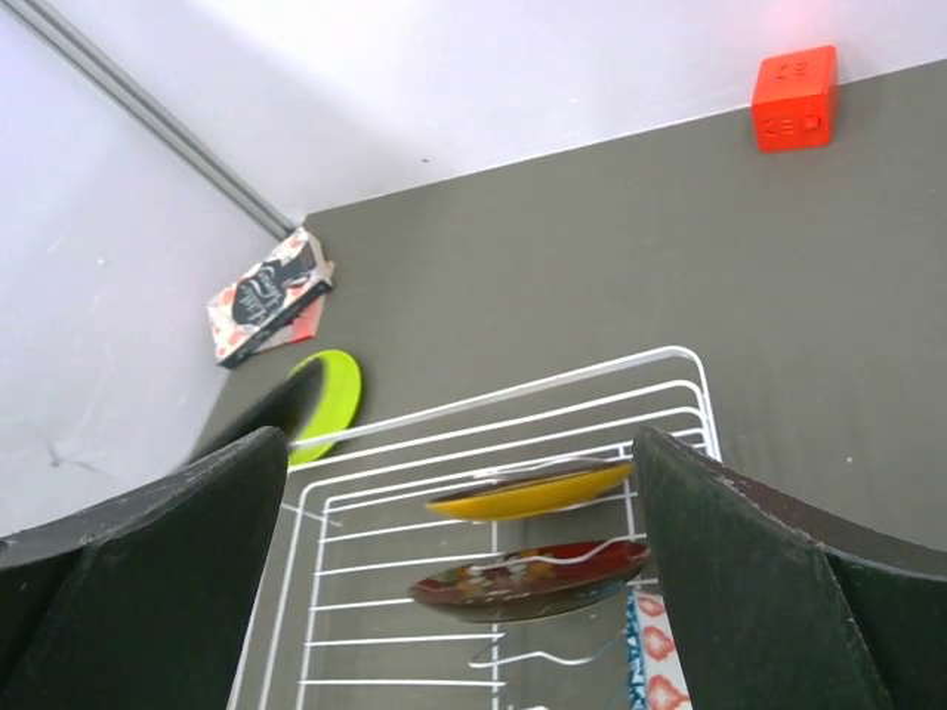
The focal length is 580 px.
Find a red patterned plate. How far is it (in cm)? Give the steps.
Pixel: (511, 587)
Edge pixels: (419, 602), (644, 565)
Apparent span = sqrt((644 - 419)^2 + (602 - 565)^2) = 228 px
Real span ≈ 12.9 cm
Depth = focal length * real span / apparent span = 580 * 12.9 / 228 = 32.8 cm
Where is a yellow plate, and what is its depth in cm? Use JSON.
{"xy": [564, 484], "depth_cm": 34.7}
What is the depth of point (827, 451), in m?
0.391
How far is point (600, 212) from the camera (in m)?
0.617
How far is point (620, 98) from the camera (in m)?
0.621
